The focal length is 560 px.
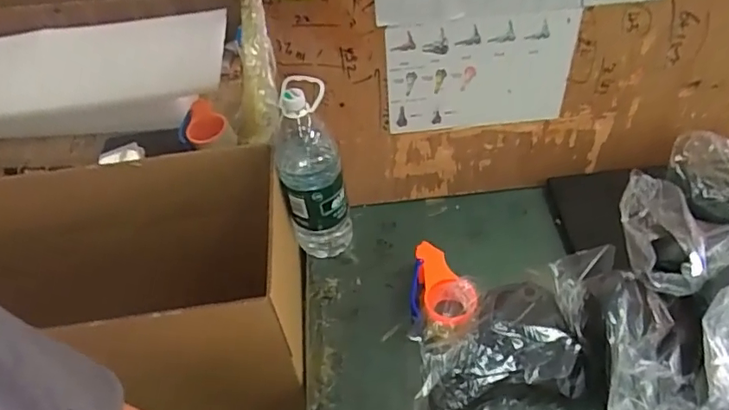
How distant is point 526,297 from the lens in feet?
2.55

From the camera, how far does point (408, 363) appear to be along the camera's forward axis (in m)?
0.83

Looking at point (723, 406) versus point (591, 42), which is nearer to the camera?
point (723, 406)

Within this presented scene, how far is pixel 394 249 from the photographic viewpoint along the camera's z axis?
971mm

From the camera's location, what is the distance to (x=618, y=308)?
2.237ft

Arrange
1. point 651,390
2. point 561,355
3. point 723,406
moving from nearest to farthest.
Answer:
point 723,406 → point 651,390 → point 561,355

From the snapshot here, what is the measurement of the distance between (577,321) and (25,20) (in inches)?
49.47

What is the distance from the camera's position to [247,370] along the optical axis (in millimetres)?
733

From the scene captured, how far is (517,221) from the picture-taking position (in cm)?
98.7

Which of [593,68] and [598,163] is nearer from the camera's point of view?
[593,68]

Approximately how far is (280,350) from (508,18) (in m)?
0.54

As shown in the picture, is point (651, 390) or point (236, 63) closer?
point (651, 390)

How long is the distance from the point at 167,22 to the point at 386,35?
1.943 feet

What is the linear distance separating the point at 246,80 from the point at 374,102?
35.7cm

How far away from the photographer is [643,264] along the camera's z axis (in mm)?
678

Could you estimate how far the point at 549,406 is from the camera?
748mm

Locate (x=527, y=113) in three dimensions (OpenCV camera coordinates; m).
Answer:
(0.257, -0.144, 0.874)

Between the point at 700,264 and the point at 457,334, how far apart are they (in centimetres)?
31.5

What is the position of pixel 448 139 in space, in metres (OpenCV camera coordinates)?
(0.137, -0.107, 0.907)

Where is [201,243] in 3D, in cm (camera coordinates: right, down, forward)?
(-28.9, 6.9, 99.4)

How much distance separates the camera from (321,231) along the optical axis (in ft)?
3.02

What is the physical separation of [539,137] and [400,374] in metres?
0.44

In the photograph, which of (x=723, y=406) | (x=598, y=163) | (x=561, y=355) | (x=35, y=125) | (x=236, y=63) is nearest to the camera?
(x=723, y=406)
